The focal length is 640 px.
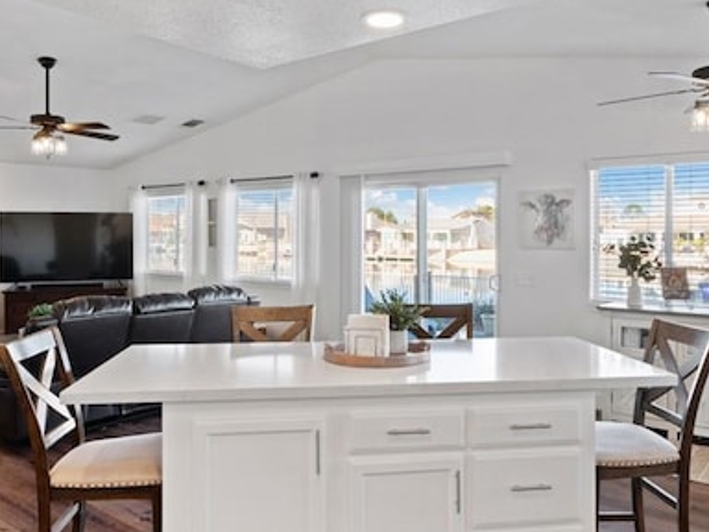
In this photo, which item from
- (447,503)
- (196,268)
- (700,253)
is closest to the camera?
(447,503)

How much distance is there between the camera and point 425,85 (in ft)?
19.7

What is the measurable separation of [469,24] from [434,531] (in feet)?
11.5

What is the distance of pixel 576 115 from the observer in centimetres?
515

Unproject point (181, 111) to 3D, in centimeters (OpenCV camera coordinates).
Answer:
(-192, -174, 711)

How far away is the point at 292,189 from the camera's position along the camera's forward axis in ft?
23.7

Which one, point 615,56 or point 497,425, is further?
point 615,56

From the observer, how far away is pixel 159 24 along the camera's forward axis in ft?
9.04

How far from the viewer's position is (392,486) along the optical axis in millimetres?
2258

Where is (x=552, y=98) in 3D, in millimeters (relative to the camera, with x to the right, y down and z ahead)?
(1692, -1426, 5251)

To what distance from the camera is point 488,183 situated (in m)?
5.79

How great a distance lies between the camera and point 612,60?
4.92 meters

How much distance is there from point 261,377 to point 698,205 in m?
3.95

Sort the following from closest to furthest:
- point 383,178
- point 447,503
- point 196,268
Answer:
point 447,503, point 383,178, point 196,268

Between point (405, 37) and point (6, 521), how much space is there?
13.6 feet

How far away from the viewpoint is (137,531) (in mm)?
3227

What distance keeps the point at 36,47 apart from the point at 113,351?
2.49 meters

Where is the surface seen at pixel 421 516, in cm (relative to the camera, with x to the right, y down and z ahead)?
(24, 86, 227)

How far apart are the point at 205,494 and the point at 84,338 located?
2618 mm

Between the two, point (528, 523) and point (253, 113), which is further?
point (253, 113)

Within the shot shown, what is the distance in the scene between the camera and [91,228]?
28.6 feet

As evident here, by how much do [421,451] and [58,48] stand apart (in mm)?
4529
